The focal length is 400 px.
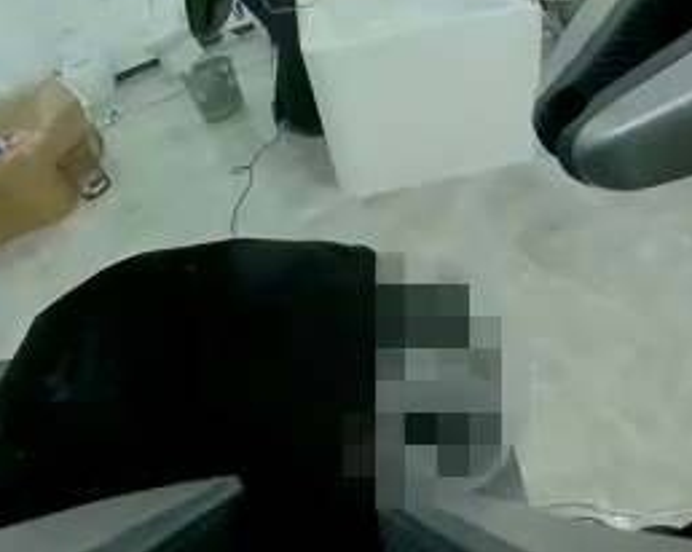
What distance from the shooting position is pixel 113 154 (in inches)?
94.60

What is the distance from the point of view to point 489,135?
1.42m

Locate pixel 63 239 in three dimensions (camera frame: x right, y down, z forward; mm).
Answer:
(-1496, -198, 1851)

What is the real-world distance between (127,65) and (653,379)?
190.27 inches

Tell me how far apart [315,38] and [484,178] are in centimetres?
79.5

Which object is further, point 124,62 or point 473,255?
point 124,62

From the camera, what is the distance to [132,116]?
9.234ft

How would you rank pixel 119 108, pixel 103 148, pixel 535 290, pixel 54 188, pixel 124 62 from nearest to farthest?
pixel 535 290, pixel 54 188, pixel 103 148, pixel 119 108, pixel 124 62

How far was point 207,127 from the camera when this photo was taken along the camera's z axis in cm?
231.0

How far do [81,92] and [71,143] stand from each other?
1.76 m

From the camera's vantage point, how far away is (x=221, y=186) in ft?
5.99

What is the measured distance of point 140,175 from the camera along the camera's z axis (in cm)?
210.7

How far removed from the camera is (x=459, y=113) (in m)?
1.35

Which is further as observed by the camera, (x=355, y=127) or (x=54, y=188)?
(x=54, y=188)

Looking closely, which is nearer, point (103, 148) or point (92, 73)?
point (103, 148)

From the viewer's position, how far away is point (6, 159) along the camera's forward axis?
68.69 inches

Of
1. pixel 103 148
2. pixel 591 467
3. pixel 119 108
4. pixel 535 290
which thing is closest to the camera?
pixel 591 467

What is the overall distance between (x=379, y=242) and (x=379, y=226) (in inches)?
3.25

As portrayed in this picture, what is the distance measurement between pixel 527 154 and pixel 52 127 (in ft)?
8.14

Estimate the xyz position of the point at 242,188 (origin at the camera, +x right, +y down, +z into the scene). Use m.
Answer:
(-0.462, -0.397, 1.770)

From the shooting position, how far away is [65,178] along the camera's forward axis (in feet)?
6.52

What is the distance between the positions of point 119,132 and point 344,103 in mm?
2211

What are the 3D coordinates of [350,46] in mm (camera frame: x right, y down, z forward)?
(23, -697, 1142)
